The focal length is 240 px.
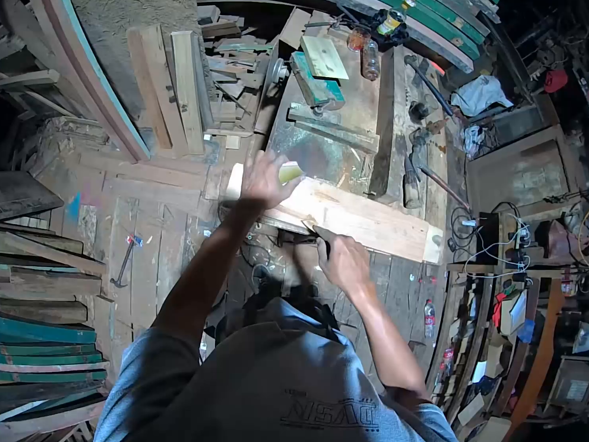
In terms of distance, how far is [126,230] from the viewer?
47.10 inches

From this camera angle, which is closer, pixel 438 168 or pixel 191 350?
pixel 191 350

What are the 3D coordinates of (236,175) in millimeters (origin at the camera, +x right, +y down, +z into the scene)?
(-135, -107, 555)

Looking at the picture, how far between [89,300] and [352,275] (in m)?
1.594

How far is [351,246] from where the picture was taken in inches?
17.65

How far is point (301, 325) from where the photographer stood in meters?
0.503

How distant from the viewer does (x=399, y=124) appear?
58.6 centimetres

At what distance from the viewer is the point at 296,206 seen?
22.10 inches

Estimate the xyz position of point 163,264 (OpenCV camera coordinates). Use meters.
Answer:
(-0.762, 0.253, 1.258)

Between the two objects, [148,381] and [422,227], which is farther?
[422,227]

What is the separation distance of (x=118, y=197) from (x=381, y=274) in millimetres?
1723

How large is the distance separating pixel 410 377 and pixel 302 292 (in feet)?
3.411

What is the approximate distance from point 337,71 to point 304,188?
375 mm

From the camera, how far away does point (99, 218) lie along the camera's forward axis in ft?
3.789

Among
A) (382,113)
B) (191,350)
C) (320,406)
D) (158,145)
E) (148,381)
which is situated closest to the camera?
(148,381)

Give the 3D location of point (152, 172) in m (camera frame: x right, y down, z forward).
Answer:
(-0.821, -0.280, 1.215)

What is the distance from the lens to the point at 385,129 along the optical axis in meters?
0.631

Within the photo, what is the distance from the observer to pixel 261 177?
50.5cm

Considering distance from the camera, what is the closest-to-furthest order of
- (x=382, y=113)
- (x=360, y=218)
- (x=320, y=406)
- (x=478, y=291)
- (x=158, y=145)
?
(x=320, y=406), (x=360, y=218), (x=382, y=113), (x=158, y=145), (x=478, y=291)

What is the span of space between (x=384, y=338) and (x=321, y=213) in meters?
0.312

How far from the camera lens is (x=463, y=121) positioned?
1781 mm

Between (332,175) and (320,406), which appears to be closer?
(320,406)

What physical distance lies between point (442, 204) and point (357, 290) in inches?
20.30
